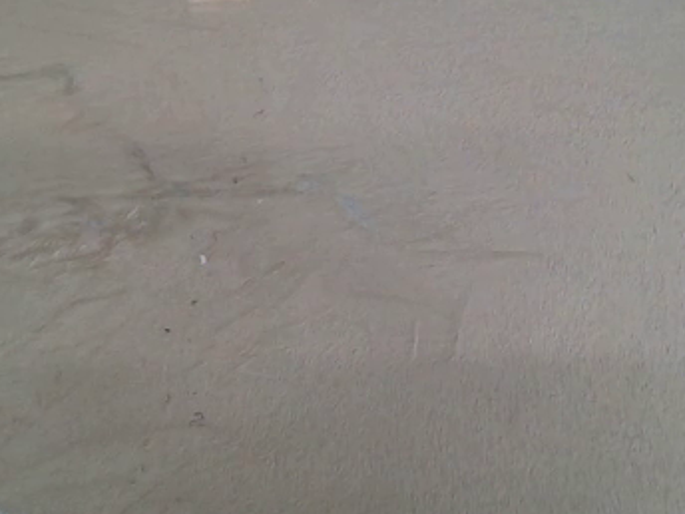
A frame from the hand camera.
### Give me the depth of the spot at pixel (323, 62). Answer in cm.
In this image, the depth of the spot at pixel (323, 62) is roughly 24.8 centimetres.

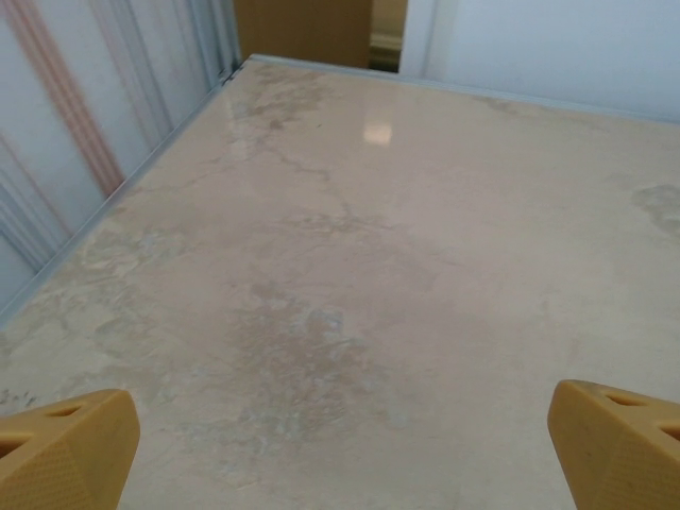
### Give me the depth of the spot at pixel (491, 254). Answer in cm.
In this image, the depth of the spot at pixel (491, 254) is roughly 33.4 centimetres.

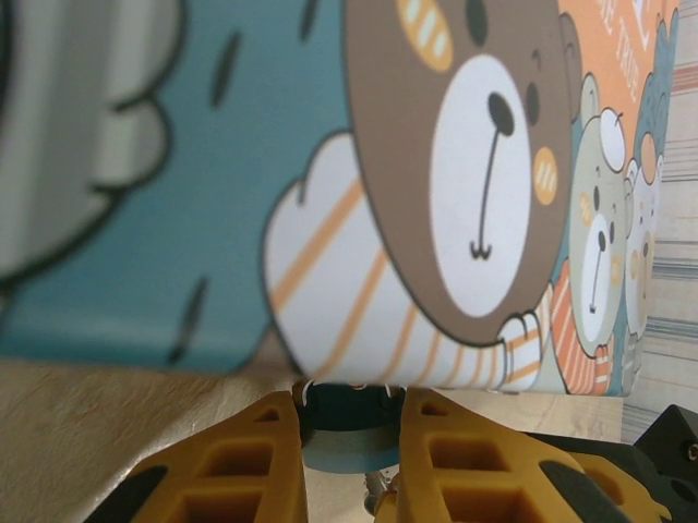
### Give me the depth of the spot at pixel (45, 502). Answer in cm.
In this image, the depth of the spot at pixel (45, 502) is roughly 8.0 centimetres.

